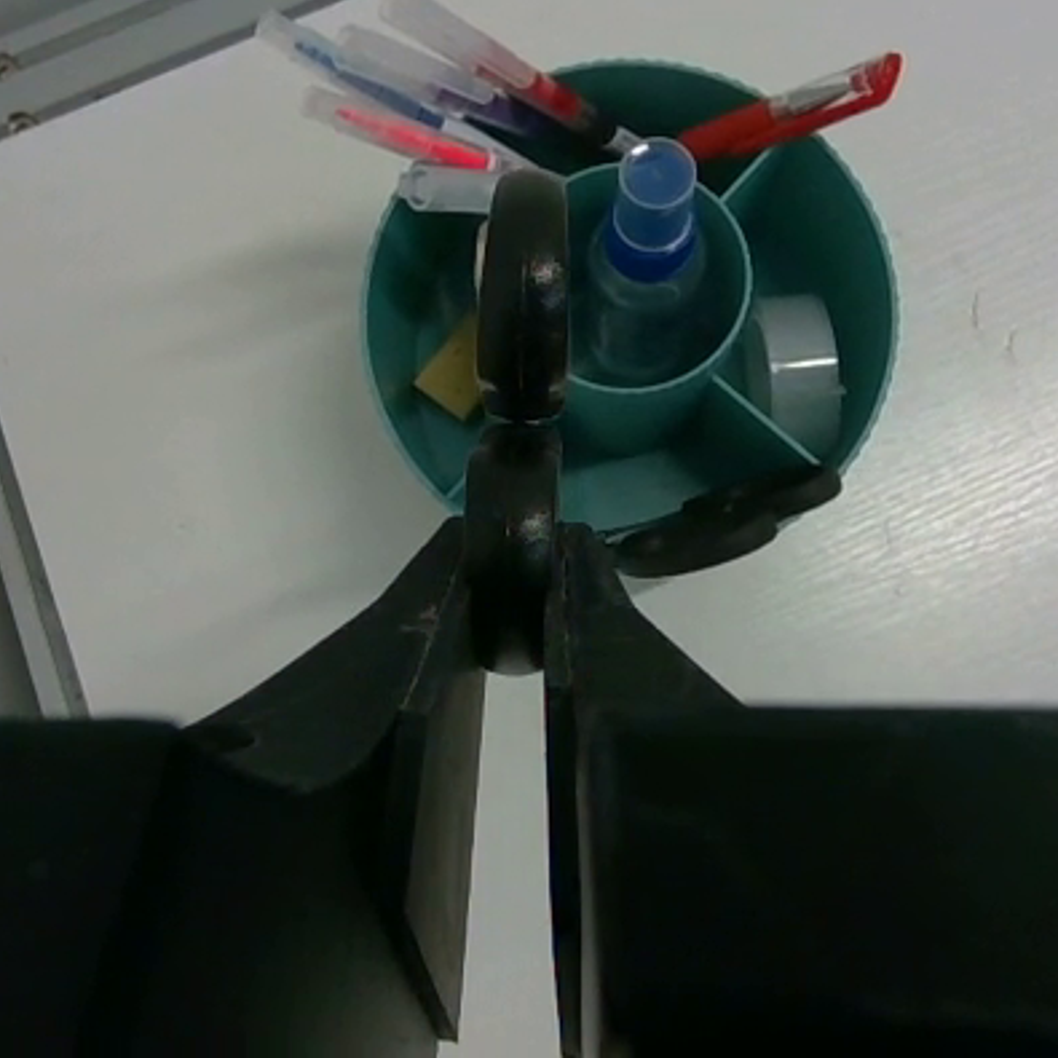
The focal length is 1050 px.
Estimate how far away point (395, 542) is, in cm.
37.5
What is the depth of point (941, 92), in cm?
39.3
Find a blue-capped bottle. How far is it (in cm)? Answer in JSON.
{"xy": [646, 247], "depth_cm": 24.9}
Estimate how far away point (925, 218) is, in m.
0.385
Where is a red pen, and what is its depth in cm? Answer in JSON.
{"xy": [807, 108], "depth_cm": 27.9}
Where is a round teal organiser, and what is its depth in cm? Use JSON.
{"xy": [791, 226], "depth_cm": 32.6}
